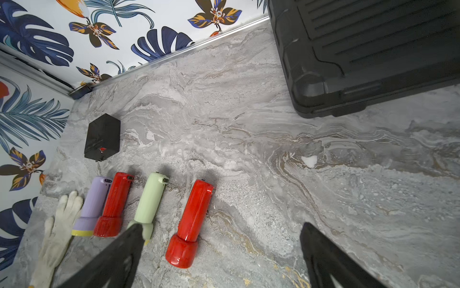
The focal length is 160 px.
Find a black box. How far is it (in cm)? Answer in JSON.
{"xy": [103, 136], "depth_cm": 41.3}
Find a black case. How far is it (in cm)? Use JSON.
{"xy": [363, 52], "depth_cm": 19.2}
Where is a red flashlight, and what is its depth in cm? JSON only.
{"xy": [182, 247], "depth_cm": 24.5}
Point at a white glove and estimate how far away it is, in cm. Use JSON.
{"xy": [58, 235], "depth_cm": 41.7}
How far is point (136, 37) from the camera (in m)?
0.485
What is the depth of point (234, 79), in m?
0.361
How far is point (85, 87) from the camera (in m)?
0.642
